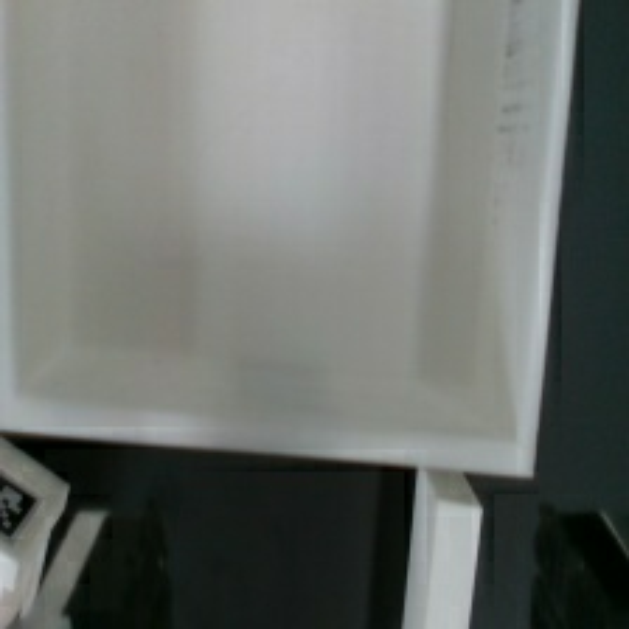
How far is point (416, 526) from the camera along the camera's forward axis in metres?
0.225

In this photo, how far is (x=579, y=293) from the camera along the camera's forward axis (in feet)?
0.736

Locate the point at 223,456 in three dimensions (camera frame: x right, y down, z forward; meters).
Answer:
(-0.048, 0.041, 0.221)

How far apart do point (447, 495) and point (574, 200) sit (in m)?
0.103

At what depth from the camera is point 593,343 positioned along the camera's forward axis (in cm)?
22.8

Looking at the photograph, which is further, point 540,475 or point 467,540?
point 540,475

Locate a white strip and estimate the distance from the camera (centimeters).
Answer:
(450, 557), 20.1 centimeters

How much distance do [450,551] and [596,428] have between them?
9.5cm

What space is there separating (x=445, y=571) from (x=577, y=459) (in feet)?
0.288

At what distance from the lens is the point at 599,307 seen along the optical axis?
0.741ft

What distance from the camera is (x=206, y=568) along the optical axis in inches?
8.88

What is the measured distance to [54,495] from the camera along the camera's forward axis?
20.6 centimetres

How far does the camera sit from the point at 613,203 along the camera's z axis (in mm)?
220

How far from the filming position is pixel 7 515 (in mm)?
184

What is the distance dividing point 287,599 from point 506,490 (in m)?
0.119

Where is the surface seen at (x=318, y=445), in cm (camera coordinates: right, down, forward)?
(0.0, 1.8, 10.2)
